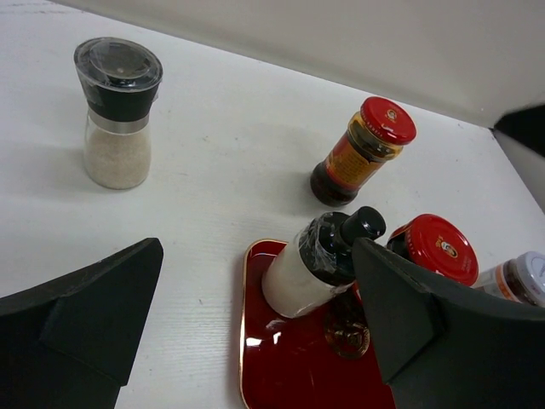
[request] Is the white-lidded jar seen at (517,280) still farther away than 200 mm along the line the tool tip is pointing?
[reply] no
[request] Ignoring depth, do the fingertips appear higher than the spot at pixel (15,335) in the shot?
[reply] yes
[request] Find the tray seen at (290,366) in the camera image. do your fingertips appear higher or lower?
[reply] higher
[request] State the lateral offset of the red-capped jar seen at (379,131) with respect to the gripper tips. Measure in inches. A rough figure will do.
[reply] right by 5 in
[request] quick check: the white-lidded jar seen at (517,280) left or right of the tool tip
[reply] right
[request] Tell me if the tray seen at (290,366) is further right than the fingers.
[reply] yes
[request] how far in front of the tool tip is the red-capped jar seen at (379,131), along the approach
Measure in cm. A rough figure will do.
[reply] 19 cm
